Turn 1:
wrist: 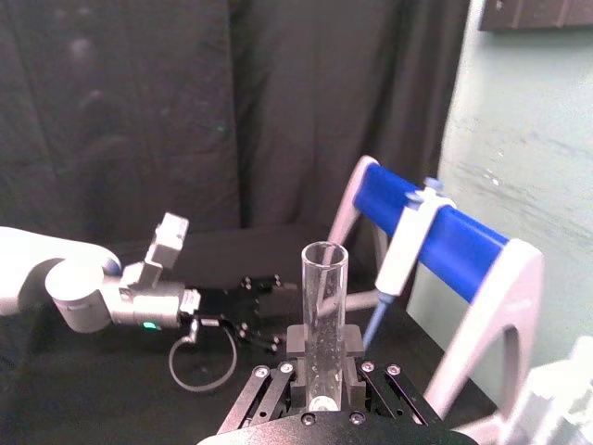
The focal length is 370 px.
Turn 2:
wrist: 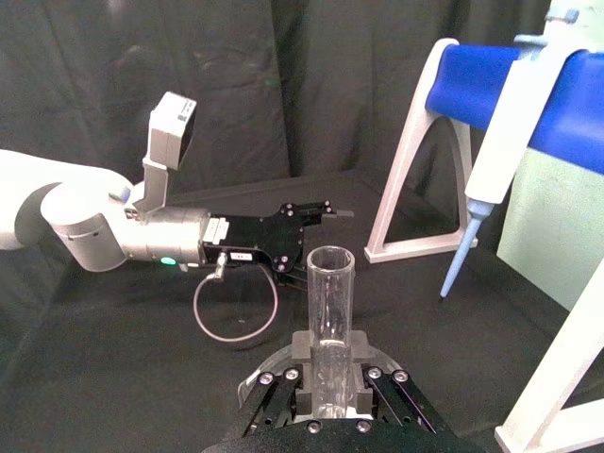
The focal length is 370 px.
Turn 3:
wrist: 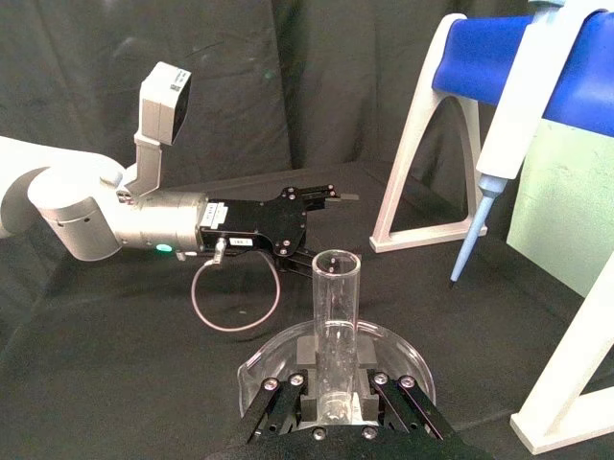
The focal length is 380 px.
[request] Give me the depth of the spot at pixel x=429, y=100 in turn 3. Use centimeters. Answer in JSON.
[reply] {"answer_cm": 42.2}
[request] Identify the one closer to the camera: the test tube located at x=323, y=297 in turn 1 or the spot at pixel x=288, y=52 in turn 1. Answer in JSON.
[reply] {"answer": "test tube located at x=323, y=297 in turn 1"}
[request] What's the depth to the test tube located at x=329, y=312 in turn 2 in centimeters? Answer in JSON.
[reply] {"answer_cm": 13.3}
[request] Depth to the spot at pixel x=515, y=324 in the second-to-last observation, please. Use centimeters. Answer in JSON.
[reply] {"answer_cm": 40.9}
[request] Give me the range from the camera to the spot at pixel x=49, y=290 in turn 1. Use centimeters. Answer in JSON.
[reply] {"answer_cm": 40.5}
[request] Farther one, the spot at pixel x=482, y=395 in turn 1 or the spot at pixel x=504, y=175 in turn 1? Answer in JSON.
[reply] {"answer": "spot at pixel x=504, y=175 in turn 1"}
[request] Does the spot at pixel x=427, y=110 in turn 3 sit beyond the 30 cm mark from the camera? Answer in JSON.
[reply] {"answer": true}
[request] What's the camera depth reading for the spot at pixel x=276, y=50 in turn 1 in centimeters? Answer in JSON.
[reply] {"answer_cm": 74.5}
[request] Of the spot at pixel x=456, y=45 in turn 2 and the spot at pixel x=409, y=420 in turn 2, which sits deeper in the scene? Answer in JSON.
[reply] {"answer": "spot at pixel x=456, y=45 in turn 2"}
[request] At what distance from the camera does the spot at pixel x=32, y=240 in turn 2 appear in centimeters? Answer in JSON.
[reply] {"answer_cm": 37.7}
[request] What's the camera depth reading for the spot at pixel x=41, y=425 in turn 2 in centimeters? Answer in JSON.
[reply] {"answer_cm": 32.2}
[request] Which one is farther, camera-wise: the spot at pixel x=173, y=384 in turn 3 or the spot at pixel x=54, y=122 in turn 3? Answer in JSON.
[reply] {"answer": "spot at pixel x=54, y=122 in turn 3"}
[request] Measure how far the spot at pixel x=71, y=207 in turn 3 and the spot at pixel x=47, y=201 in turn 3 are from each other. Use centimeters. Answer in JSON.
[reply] {"answer_cm": 2.0}
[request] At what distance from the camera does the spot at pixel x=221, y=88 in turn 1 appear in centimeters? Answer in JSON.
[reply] {"answer_cm": 73.7}
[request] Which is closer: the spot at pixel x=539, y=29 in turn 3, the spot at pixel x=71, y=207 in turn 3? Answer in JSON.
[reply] {"answer": "spot at pixel x=539, y=29 in turn 3"}
